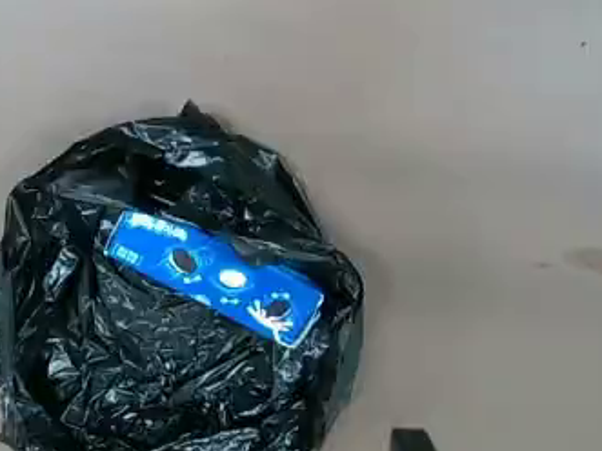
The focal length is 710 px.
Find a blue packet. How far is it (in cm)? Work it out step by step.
Pixel: (270, 299)
Opposite edges: (119, 223), (314, 321)
Span in pixels = √((314 − 119)² + (321 − 223)²) = 218 px
Real span ≈ 17.6 cm
Distance from the camera = focal length × real span / span in pixels = 710 × 17.6 / 218 = 57.3 cm
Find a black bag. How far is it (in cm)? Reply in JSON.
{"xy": [160, 419], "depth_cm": 65.1}
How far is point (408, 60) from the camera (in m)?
0.591
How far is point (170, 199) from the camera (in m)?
0.536
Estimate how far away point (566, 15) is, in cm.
58.2
